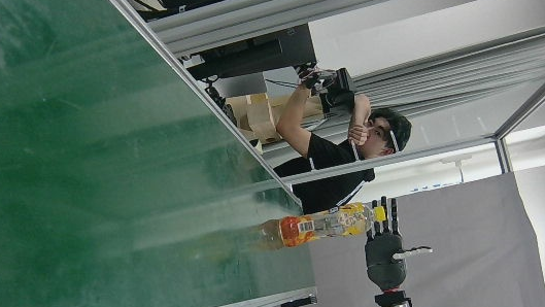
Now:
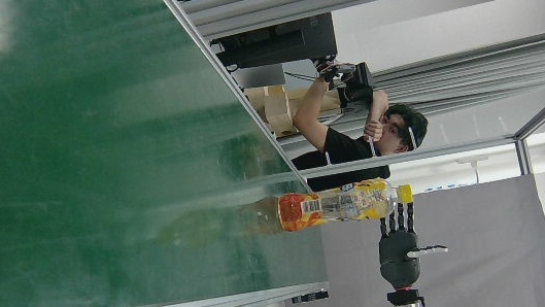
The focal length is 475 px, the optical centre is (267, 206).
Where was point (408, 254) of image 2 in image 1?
[394, 256]
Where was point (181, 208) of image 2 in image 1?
[158, 223]
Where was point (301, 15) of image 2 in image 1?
[278, 27]
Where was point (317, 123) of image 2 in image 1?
[300, 129]
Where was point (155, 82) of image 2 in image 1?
[126, 100]
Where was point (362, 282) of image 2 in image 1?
[350, 286]
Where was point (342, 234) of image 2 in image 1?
[329, 238]
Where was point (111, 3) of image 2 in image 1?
[78, 24]
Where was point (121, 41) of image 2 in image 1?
[89, 61]
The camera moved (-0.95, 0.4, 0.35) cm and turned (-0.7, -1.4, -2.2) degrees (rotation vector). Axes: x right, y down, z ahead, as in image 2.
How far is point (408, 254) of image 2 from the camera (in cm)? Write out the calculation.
Same point in image 1: (394, 256)
Lens distortion: small
With the camera's turn undone = (394, 256) rotated by (0.7, 1.4, 2.2) degrees = (404, 256)
Disparity in x = 404 - 408 = -4 px, too small to triangulate
Depth by eye: about 133.8 cm
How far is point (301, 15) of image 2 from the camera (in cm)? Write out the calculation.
Same point in image 1: (278, 27)
Lens distortion: small
With the camera's turn undone = (278, 27) rotated by (0.7, 1.4, 2.2) degrees = (297, 21)
Disparity in y = 21 - 15 = 6 px, too small to triangulate
Depth by eye: about 65.2 cm
